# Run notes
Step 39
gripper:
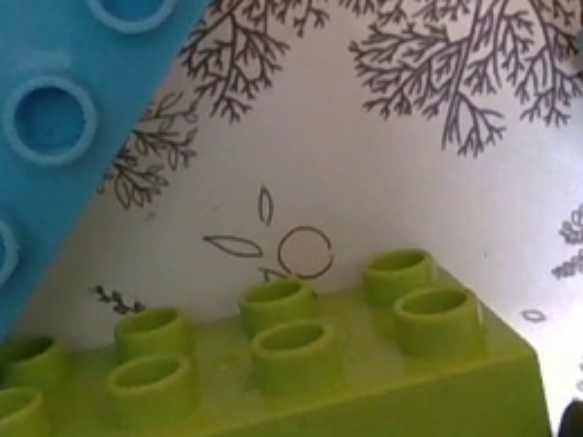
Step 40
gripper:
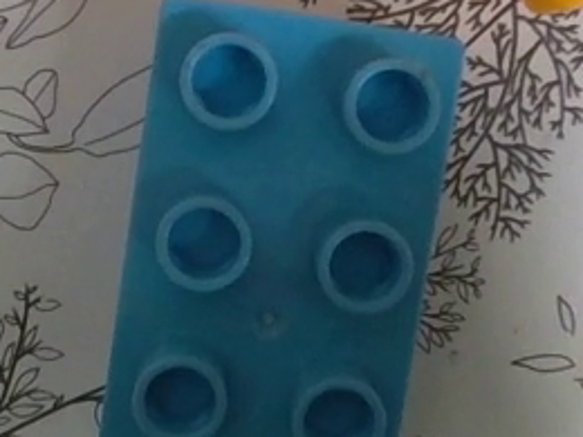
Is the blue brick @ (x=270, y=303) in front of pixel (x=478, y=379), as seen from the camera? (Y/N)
Y
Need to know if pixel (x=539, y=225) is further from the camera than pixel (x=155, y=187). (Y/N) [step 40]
Y
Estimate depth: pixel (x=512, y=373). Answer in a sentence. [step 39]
Pixel (x=512, y=373) sits about 9.2 cm away.
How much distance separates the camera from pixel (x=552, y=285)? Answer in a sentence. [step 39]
It's about 12.5 cm away.
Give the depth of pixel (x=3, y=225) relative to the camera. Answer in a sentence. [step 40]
I'd say 10.7 cm.
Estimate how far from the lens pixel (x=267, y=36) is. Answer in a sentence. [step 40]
Its depth is about 8.7 cm.
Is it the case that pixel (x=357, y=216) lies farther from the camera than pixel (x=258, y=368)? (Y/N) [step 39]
Y
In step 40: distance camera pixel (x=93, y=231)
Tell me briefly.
10.8 cm from the camera.
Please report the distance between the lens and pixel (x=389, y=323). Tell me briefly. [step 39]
10.5 cm or so.
